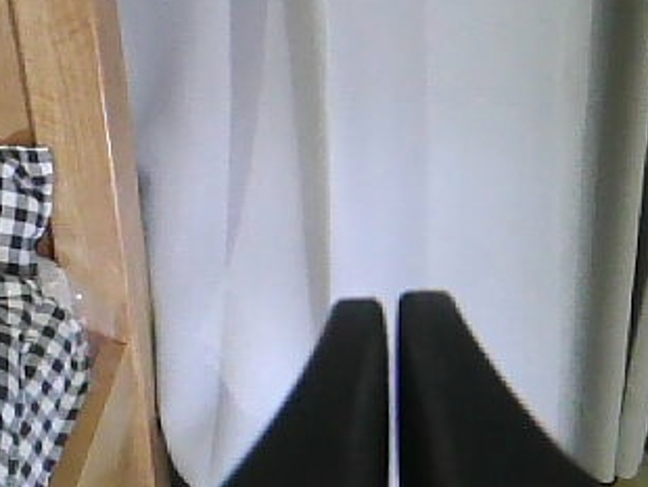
Which would the camera see as farther away: the spot at pixel <107, 70> or the spot at pixel <197, 226>?
=> The spot at pixel <197, 226>.
Compare the depth of the spot at pixel <32, 40> and the spot at pixel <325, 362>. Which is farther?
=> The spot at pixel <32, 40>.
Say which is nearer to the lens: the spot at pixel <191, 481> or the spot at pixel <308, 74>.
=> The spot at pixel <308, 74>.
Camera distance of the spot at pixel <67, 458>?
=> 0.818 metres.
In three-dimensional space, how far apart are the spot at pixel <325, 362> and the spot at pixel <67, 458>?
=> 0.755 metres.
